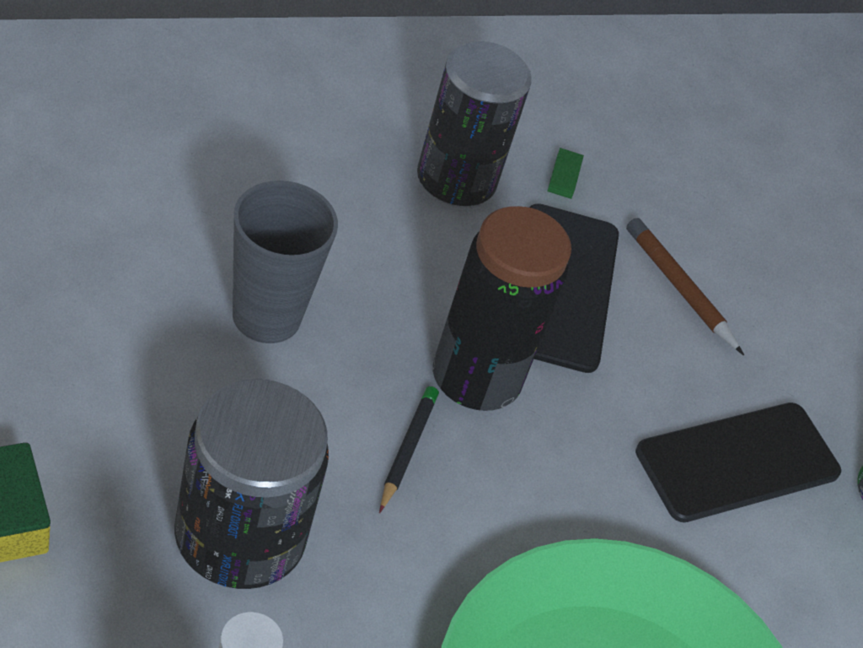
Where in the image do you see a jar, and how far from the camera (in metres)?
(250, 483), 1.028 metres

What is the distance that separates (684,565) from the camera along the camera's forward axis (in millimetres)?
1145

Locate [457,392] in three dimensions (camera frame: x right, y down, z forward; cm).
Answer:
(1.8, 4.9, 123.5)

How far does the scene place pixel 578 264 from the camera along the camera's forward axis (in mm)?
1350

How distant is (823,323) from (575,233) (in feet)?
0.688

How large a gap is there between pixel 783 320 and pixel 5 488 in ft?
2.038

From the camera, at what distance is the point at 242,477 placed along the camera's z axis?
1028mm

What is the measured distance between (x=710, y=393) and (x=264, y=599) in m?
0.389

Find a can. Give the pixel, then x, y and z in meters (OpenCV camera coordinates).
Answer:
(473,123), at (0.031, -0.150, 1.302)

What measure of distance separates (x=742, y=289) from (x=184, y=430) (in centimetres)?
46.9

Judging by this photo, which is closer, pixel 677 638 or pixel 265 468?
pixel 265 468

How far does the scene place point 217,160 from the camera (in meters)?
1.355

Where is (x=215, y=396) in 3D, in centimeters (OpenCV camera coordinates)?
(-13.2, 4.5, 106.2)

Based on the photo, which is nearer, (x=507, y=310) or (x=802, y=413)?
(x=507, y=310)

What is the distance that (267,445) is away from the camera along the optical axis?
1046 mm

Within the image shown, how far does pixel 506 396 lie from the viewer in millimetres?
1237

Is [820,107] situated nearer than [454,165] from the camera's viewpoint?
No

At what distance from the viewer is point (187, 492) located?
1073 millimetres

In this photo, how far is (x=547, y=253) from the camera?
114.8 cm
